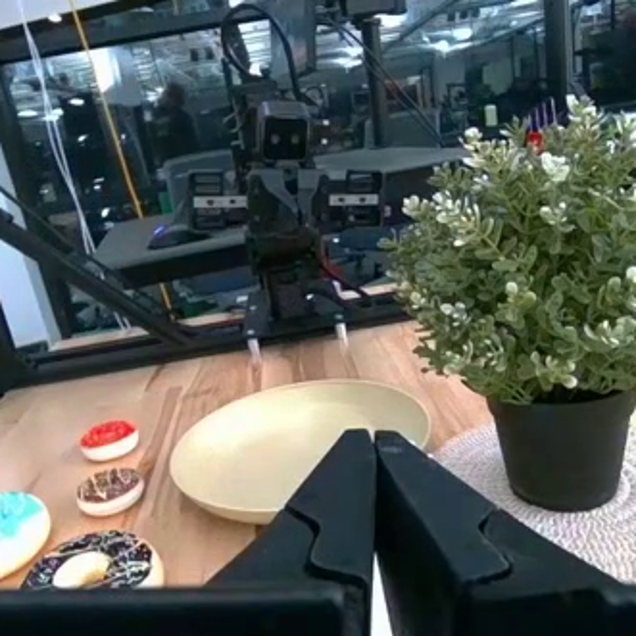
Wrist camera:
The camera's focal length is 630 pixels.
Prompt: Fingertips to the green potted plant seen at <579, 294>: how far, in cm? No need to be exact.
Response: 22

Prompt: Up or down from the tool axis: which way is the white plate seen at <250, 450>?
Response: down

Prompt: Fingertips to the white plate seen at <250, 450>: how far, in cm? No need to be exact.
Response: 41

